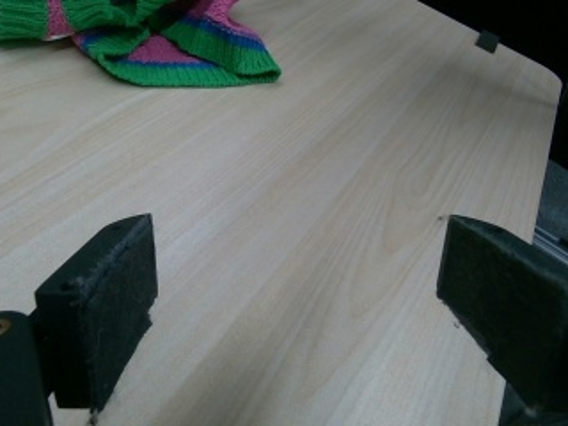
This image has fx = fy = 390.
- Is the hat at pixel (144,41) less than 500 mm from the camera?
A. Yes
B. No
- A
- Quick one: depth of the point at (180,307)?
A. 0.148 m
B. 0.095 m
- A
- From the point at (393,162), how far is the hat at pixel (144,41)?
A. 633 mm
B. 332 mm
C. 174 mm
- C
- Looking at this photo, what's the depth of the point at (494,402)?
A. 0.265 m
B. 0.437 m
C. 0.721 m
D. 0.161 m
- D
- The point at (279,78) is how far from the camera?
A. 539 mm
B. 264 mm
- B
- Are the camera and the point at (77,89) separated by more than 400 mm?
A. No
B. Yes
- A
